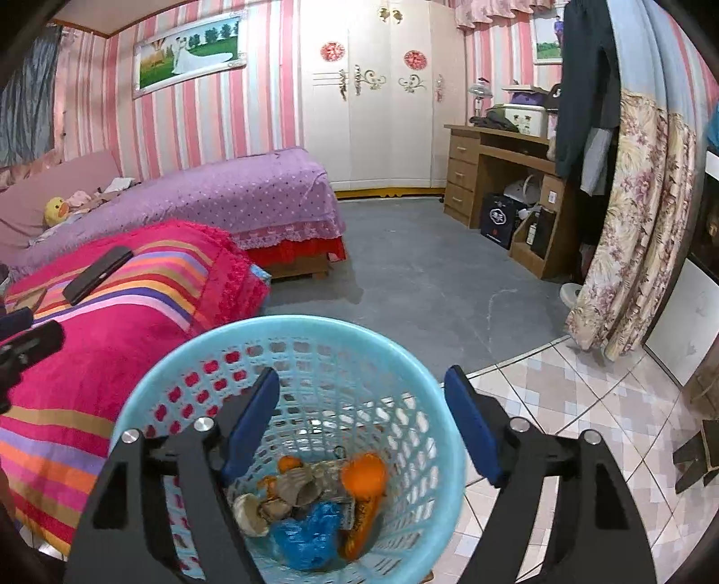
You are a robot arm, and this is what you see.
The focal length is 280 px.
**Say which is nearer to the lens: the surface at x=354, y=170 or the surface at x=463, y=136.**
surface at x=463, y=136

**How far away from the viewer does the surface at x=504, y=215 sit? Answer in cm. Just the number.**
154.8

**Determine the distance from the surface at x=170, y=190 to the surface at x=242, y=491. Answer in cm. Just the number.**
139.0

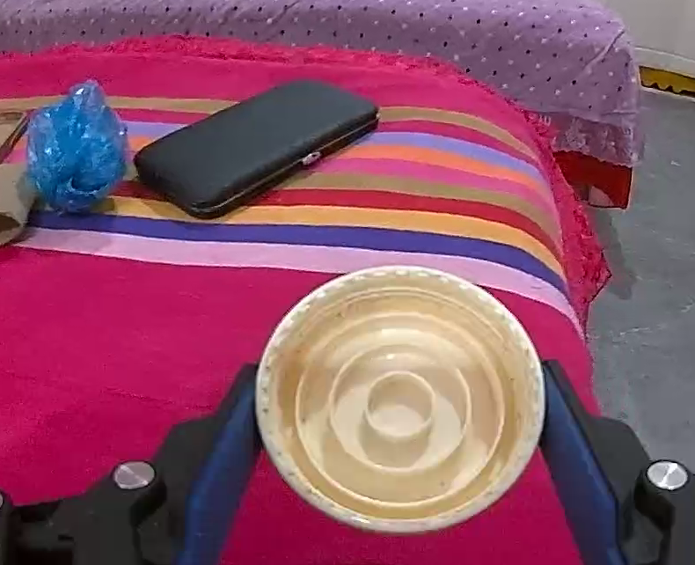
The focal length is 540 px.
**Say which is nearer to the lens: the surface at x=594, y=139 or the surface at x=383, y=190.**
surface at x=383, y=190

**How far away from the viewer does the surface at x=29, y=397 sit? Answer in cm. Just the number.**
18.7

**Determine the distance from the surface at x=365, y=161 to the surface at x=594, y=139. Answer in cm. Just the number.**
80.1

